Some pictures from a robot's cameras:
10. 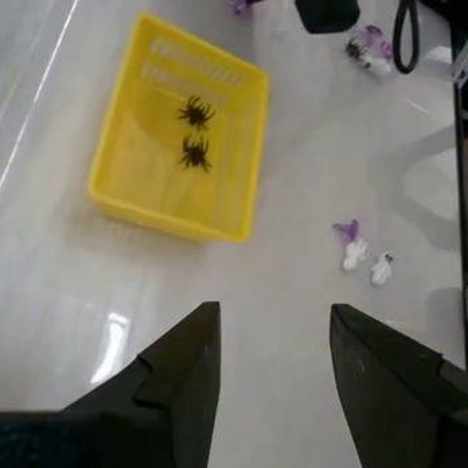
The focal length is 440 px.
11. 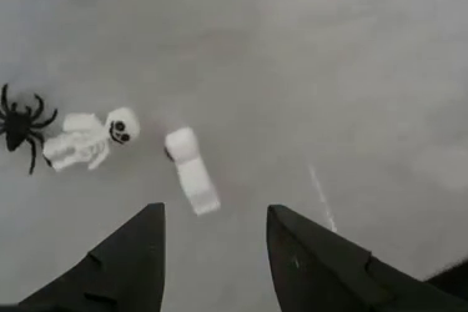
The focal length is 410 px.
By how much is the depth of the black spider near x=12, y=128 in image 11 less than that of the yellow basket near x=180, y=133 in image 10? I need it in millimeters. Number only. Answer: 222
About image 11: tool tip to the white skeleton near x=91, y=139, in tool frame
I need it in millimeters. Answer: 42 to the left, then 10 up, then 41 forward
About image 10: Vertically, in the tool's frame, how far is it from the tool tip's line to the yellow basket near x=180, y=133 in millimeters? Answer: 20 up
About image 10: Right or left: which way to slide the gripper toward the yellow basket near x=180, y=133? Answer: left
